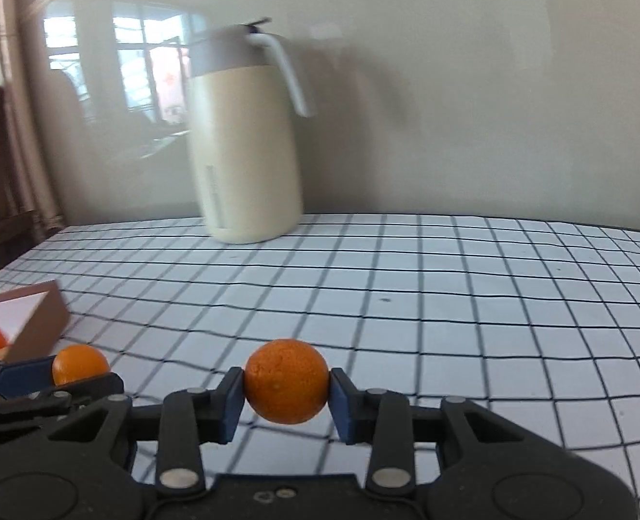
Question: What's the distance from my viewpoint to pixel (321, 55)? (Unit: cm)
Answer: Maybe 44.3 cm.

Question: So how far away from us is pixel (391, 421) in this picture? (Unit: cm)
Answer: It's roughly 7.7 cm from the lens.

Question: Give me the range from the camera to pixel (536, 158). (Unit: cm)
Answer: Somewhere near 42.6 cm.

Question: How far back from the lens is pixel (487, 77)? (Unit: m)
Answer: 0.401 m from the camera.

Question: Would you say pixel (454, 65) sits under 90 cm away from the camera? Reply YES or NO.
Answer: YES.

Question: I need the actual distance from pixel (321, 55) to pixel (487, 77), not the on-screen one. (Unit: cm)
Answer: Roughly 22.6 cm in a straight line.

